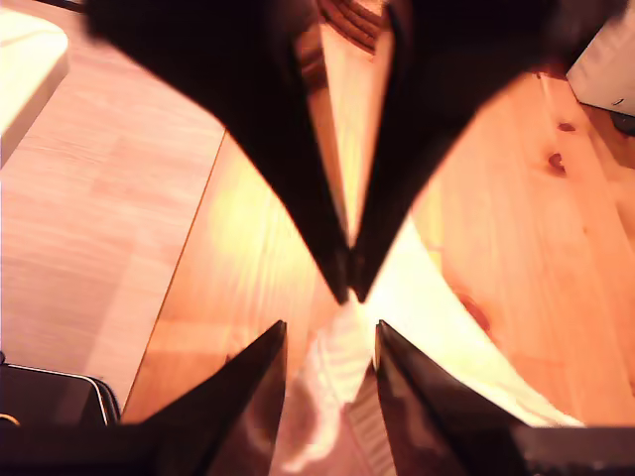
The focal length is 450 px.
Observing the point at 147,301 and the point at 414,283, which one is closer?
the point at 414,283

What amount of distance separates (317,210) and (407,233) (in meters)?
0.251

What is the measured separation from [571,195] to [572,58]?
0.232 meters

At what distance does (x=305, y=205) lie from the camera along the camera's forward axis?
99mm

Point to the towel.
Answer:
(332, 377)

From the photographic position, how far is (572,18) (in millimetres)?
61

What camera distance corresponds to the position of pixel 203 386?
9.2 centimetres

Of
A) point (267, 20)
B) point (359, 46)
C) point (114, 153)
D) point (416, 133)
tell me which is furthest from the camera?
point (114, 153)

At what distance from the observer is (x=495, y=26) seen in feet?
0.201

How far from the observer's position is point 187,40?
0.066 m

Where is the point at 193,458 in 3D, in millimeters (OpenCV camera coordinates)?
(-18, 31, 64)

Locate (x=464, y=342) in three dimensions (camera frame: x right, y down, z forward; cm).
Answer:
(9.3, 6.9, 29.8)

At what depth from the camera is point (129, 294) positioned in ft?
3.507

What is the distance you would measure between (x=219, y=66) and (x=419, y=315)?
25.8 centimetres

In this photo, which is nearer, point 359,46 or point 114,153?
point 359,46

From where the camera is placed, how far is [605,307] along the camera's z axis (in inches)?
14.02

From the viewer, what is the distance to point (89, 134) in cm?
130.5

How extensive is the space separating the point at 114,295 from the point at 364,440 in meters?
0.957
